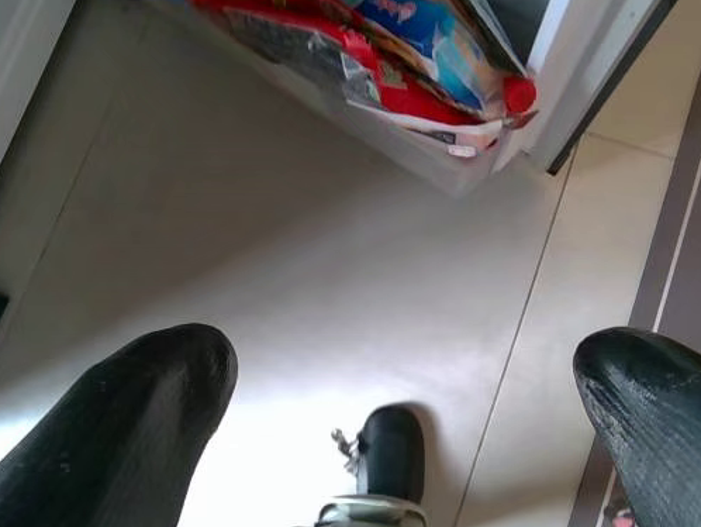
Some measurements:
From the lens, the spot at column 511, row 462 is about 22.7 inches away.
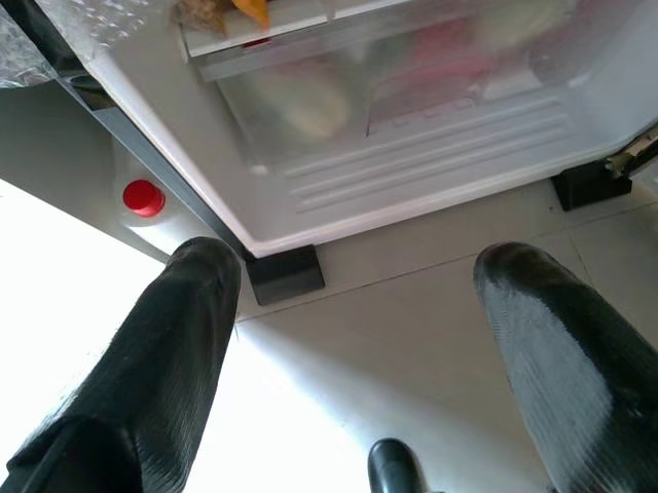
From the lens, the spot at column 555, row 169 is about 26.3 inches away.
